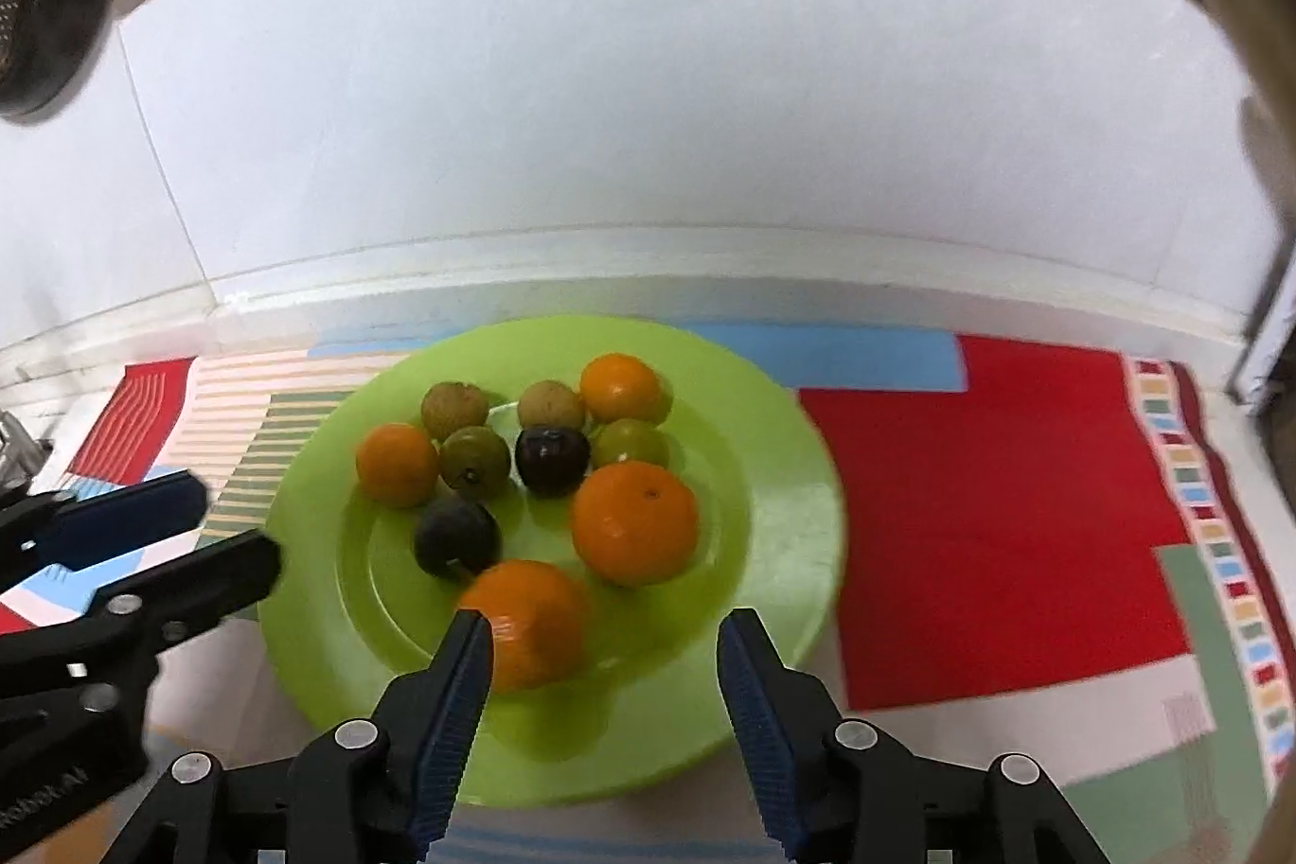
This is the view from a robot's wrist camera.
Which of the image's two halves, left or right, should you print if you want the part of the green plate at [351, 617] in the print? left
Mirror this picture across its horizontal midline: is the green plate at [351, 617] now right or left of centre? left
